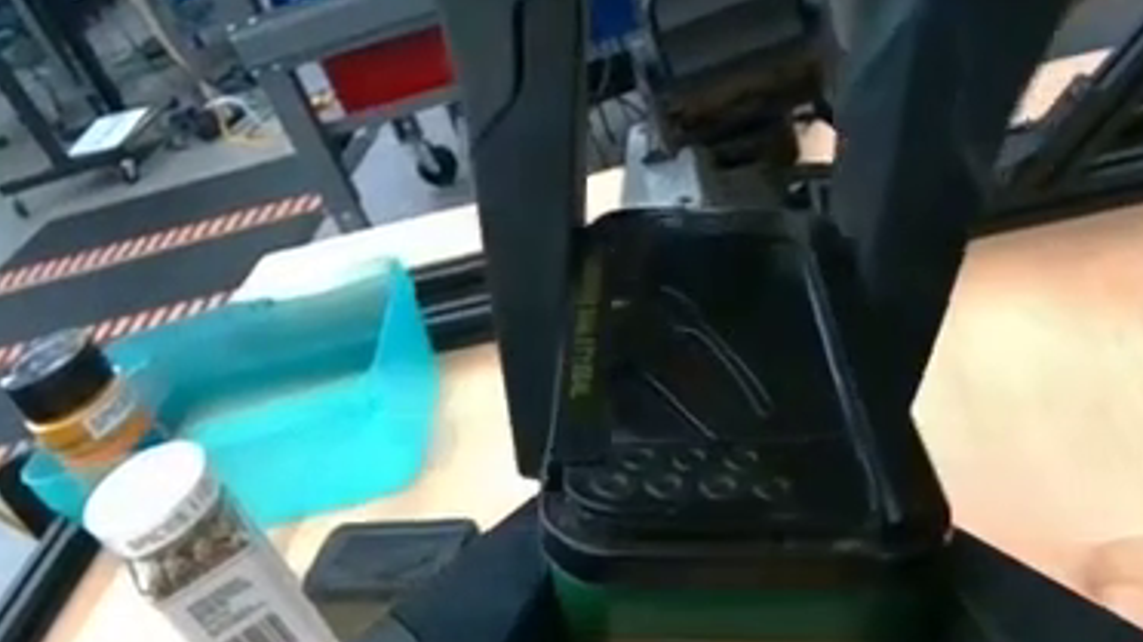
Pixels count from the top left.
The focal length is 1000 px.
Across, is the black lid near (62, 373) bigger than 3 inches? (yes/no) Answer: No
